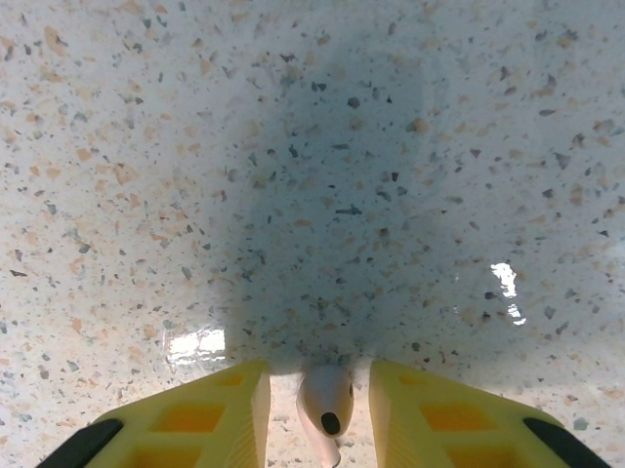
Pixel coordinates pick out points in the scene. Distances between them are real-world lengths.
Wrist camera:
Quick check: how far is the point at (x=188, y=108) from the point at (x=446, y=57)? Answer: 5 cm
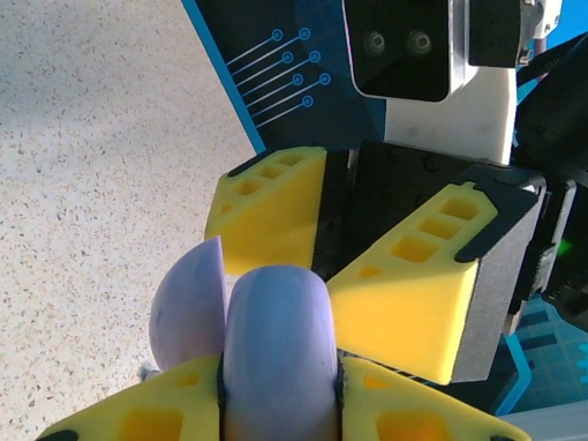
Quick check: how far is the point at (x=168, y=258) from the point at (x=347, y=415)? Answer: 37 cm
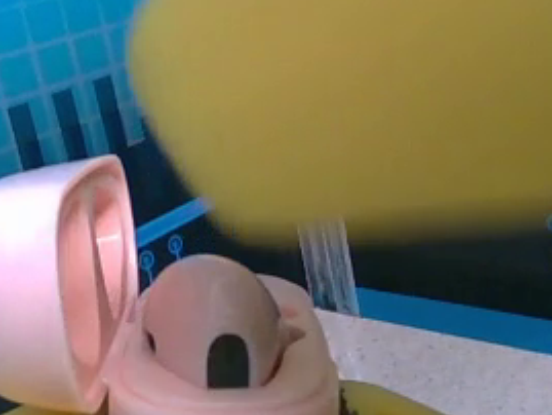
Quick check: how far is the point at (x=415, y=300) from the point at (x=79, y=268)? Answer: 82 cm
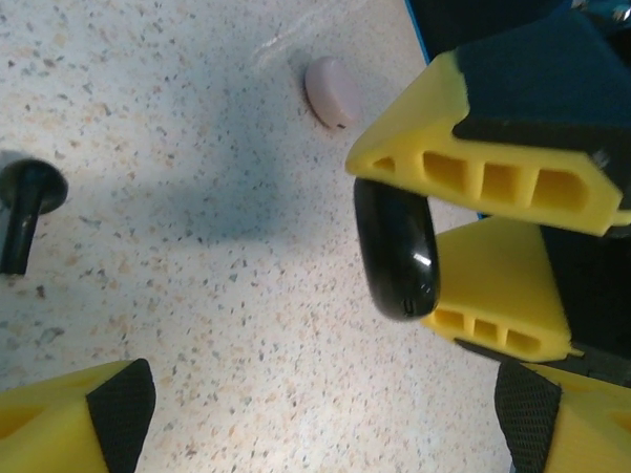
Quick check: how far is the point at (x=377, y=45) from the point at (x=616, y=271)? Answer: 37 cm
